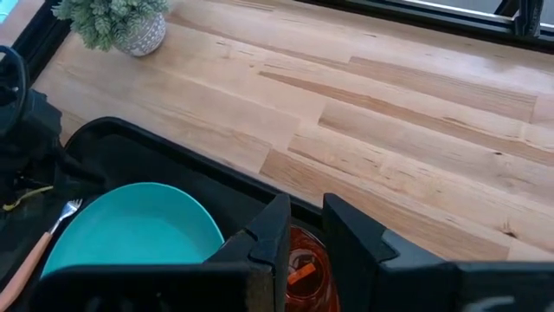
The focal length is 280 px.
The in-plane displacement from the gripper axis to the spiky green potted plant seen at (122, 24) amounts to 23 centimeters left and 9 centimeters up.
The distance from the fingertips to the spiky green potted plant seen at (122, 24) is 41 centimeters.
